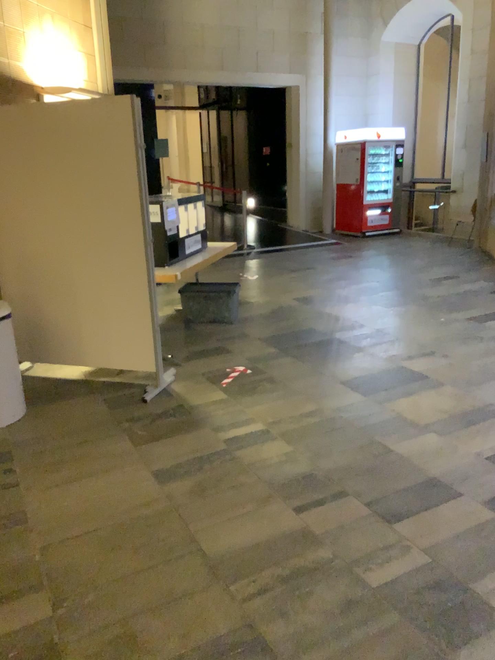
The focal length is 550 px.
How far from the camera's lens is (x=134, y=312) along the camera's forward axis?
3.76 meters

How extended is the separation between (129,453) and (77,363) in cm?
126

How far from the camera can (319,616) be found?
1892mm

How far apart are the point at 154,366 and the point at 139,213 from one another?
42.0 inches

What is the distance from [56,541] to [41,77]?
392cm

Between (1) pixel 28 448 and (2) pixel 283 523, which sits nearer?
(2) pixel 283 523

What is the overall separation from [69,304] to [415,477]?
258 centimetres

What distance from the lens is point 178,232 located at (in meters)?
4.73

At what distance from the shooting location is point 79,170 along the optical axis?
361cm

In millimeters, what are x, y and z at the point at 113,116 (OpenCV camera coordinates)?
(-825, -1282, 3420)

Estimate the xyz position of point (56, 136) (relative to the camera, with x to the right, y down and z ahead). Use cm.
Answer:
(-124, -122, 360)

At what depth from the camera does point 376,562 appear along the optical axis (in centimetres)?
214

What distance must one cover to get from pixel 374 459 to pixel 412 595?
95 cm

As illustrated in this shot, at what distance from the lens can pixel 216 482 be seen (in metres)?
2.74

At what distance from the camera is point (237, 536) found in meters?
2.33

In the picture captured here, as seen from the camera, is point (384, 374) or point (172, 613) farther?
point (384, 374)

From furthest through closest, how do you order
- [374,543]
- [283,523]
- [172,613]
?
[283,523] → [374,543] → [172,613]

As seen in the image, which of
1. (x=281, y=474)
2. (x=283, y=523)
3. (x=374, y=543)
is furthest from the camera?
(x=281, y=474)

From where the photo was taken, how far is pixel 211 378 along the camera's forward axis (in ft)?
13.2

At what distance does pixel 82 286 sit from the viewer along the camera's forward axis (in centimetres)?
385

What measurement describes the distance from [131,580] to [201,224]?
11.0 ft

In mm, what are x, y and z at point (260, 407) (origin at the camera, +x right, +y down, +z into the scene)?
(90, 546, 3555)

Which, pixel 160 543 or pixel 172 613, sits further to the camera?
pixel 160 543
